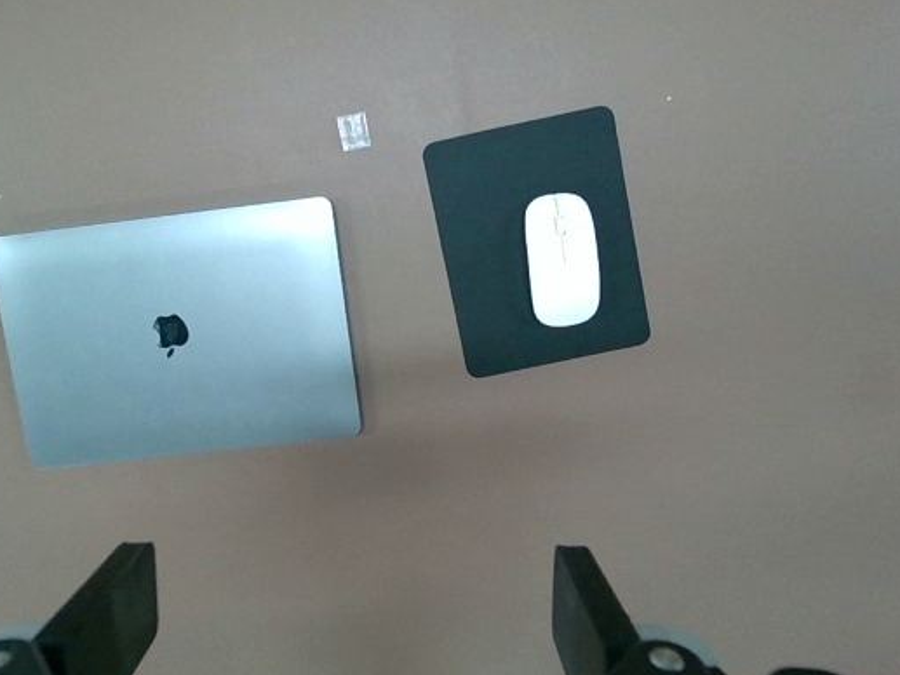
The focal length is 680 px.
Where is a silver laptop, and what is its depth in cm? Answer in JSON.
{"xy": [167, 334], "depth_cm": 58.6}
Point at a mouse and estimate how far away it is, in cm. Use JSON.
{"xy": [561, 242], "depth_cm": 56.6}
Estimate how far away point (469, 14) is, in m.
0.56
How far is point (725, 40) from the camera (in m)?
0.55
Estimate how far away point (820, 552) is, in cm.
61.0
